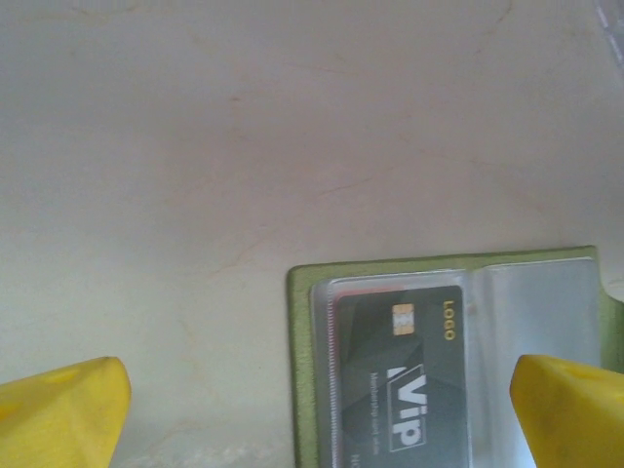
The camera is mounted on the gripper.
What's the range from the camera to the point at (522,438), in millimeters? 169mm
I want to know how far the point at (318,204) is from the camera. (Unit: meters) 0.143m
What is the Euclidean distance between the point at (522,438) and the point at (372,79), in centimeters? 16.9cm
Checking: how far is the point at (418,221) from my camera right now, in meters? 0.159m
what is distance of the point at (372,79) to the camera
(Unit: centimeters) 15.3cm
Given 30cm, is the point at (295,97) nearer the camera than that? yes
